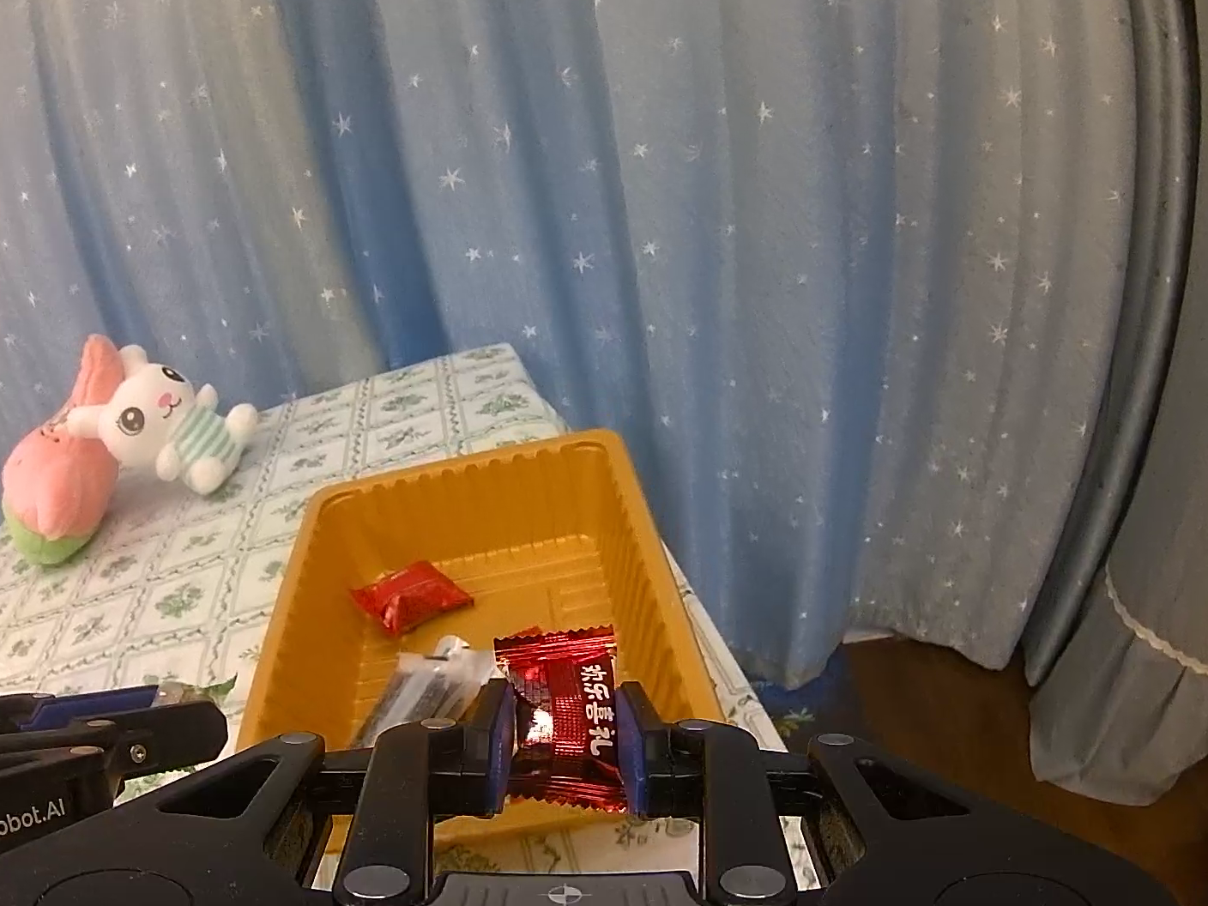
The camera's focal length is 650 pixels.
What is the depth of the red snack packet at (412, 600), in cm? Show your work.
Physical span ~ 3.5 cm
Opposite edges: (400, 570), (422, 622)
Span in the image = sqrt((422 - 400)**2 + (622 - 570)**2) = 56 px
Depth = focal length * physical span / span in the image = 650 * 3.5 / 56 = 40.6 cm
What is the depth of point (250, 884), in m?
0.052
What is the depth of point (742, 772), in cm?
8.1
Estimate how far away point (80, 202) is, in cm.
67.9
